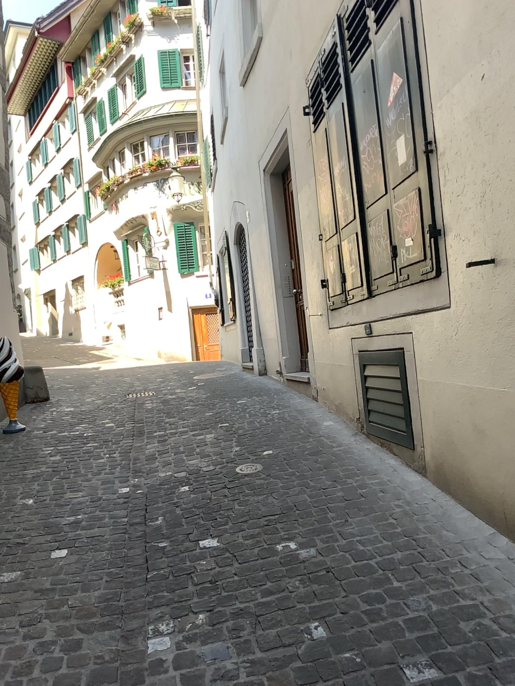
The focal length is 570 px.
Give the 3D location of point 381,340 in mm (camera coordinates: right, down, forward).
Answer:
(836, -5, 3908)

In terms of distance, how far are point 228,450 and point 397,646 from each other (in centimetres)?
260

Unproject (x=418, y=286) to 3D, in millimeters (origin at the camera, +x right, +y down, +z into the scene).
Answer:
(899, -305, 3215)

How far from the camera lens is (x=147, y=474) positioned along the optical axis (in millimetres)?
4047

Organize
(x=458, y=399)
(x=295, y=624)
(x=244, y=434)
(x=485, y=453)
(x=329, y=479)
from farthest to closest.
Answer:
(x=244, y=434) → (x=329, y=479) → (x=458, y=399) → (x=485, y=453) → (x=295, y=624)

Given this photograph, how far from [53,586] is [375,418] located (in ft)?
8.00

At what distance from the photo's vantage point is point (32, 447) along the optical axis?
4.91m

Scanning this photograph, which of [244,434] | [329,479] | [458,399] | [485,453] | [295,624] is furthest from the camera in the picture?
[244,434]

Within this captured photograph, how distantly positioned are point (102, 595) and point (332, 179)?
10.8ft

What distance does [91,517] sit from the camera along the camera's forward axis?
3.35 m

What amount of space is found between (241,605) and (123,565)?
731 millimetres

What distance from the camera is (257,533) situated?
2936 mm

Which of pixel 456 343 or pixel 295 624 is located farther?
pixel 456 343

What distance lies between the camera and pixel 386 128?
3.42m

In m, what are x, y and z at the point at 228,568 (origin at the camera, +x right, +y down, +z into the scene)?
(-0.14, 1.04, 2.62)

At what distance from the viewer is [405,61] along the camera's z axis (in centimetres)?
307

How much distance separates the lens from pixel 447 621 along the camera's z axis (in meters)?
2.06

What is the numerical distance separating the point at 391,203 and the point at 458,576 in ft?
6.91

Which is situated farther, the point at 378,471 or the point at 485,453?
the point at 378,471

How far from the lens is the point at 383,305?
3.79 metres

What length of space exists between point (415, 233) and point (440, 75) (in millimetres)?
803

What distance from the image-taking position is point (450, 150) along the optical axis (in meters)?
2.66
